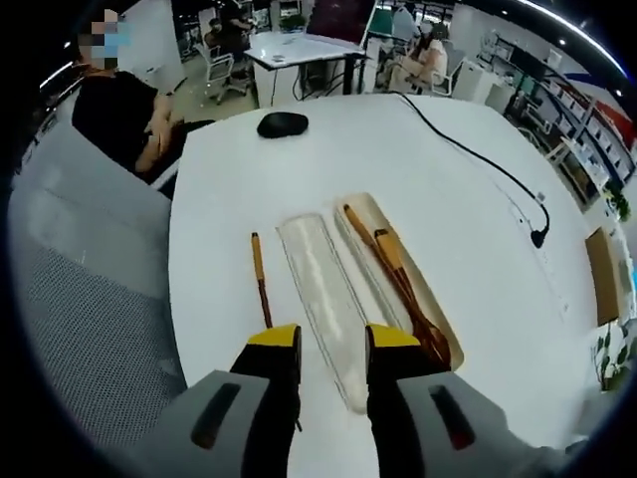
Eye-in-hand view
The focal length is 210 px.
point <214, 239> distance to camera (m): 0.247
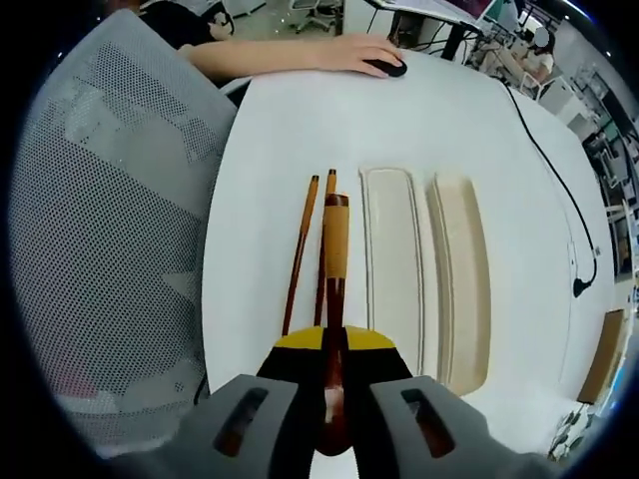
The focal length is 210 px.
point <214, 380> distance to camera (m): 0.157
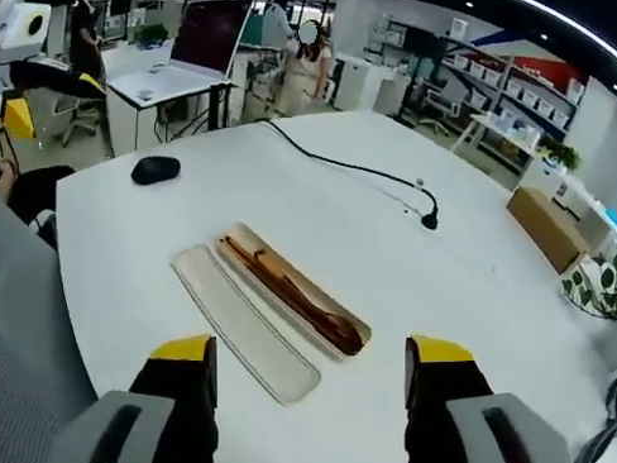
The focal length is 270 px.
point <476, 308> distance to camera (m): 0.365
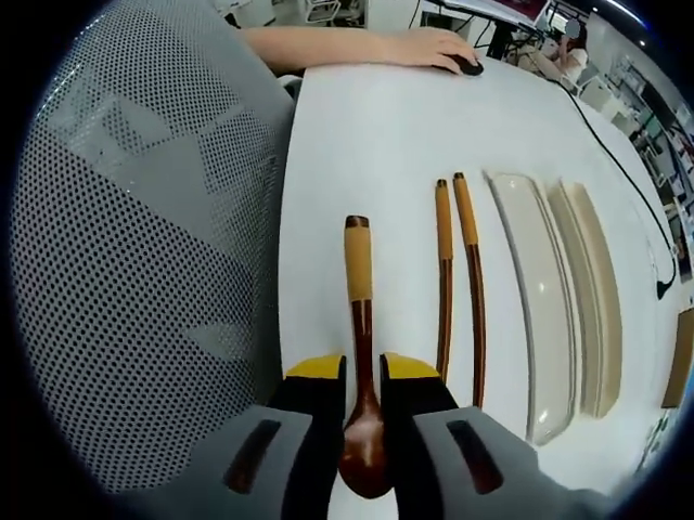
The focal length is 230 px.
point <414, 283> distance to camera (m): 0.139
